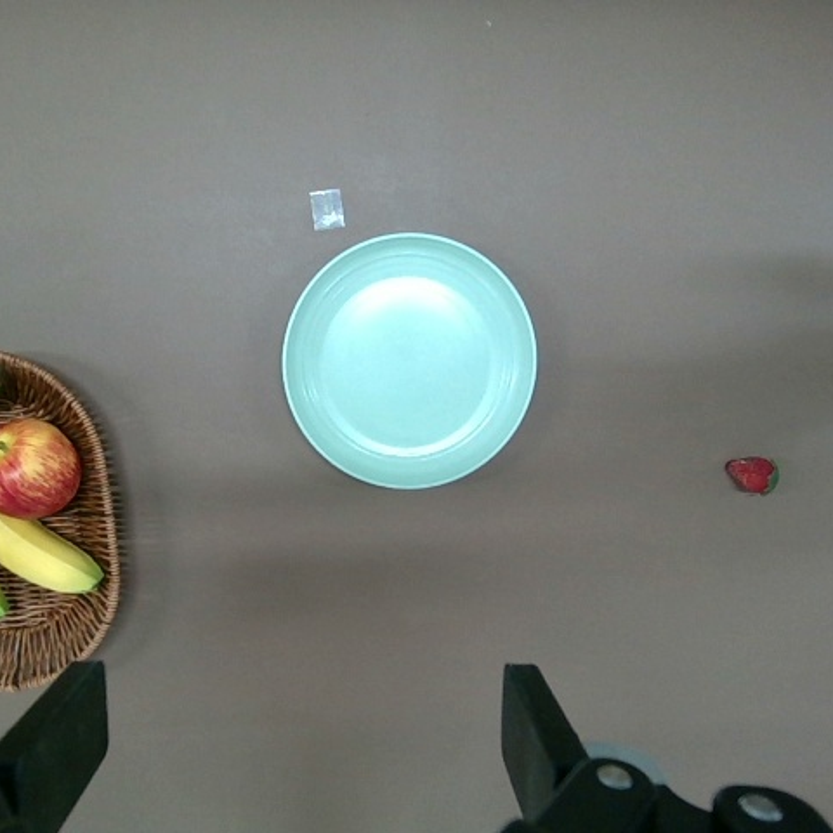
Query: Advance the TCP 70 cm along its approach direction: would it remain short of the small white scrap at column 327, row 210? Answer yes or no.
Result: No
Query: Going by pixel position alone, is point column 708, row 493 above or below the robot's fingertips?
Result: Above
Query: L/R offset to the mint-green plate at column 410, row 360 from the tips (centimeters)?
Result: 5.9 cm right
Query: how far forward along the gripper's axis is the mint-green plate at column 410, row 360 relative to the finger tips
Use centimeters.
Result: 38.5 cm
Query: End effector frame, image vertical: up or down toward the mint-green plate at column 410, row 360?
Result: Up
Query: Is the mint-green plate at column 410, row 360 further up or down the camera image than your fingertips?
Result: Up
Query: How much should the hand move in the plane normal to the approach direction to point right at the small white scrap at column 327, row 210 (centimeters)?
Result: 0.8 cm left and 19.7 cm up
